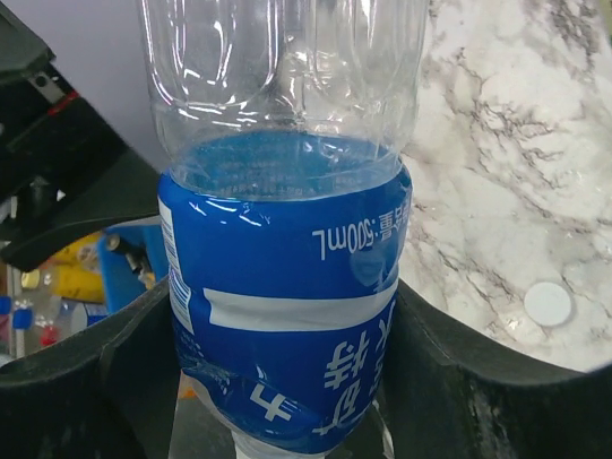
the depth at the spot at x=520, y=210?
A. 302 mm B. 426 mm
B
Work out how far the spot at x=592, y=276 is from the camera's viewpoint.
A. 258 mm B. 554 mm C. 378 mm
C
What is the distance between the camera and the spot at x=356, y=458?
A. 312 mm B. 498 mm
B
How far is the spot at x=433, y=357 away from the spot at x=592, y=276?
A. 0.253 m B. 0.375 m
B
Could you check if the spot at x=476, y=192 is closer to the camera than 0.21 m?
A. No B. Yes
A
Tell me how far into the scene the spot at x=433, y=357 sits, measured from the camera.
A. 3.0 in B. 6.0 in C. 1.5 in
A
